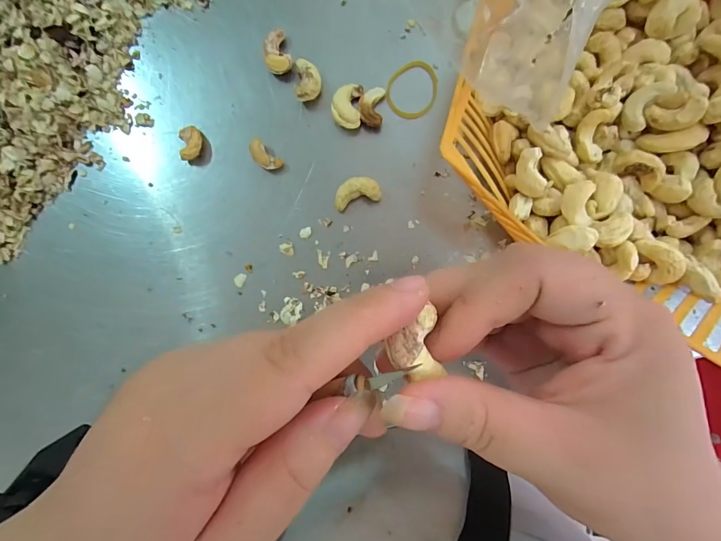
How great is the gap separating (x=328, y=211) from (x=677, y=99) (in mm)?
190

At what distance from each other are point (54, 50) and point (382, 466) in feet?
1.129

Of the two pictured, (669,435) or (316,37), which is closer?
(669,435)

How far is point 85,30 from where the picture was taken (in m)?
0.229

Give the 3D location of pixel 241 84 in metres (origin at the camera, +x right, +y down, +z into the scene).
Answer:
(-0.076, -0.118, 0.236)

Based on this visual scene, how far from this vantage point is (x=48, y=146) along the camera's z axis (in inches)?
9.08

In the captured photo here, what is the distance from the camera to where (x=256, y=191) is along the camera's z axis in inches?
9.12

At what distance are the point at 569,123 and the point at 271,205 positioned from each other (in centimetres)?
17.4

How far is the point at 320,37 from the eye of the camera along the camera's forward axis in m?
0.232

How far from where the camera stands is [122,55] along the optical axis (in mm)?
237

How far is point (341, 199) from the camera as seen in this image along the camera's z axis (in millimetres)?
220

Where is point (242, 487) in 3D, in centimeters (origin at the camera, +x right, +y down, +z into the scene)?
(-3.1, 5.7, 9.8)

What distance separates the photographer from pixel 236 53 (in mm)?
236

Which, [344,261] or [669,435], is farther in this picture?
[344,261]

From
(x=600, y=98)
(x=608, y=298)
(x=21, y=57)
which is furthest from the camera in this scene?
(x=21, y=57)

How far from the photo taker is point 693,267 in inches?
7.22

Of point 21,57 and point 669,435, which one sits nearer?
point 669,435

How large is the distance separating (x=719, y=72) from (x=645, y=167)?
6.5cm

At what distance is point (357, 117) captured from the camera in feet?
0.721

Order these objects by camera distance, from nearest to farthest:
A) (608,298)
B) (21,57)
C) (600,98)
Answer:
(608,298) → (600,98) → (21,57)

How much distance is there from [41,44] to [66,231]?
0.372 feet

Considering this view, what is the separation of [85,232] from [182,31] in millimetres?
142

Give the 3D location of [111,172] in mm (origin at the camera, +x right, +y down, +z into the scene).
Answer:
(-160, -63, 240)
